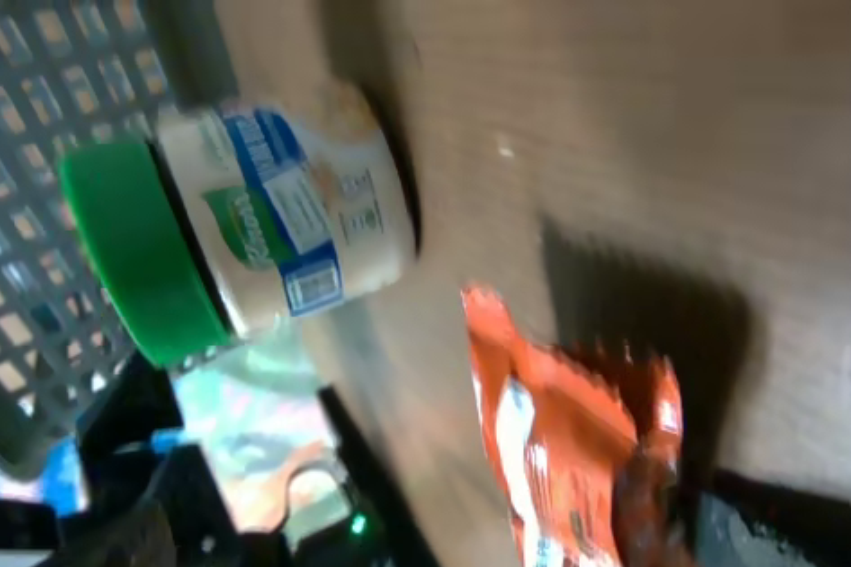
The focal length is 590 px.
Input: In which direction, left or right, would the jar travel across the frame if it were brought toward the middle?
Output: right
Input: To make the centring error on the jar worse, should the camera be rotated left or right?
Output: right
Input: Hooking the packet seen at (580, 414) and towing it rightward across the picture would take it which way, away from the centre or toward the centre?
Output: away from the centre
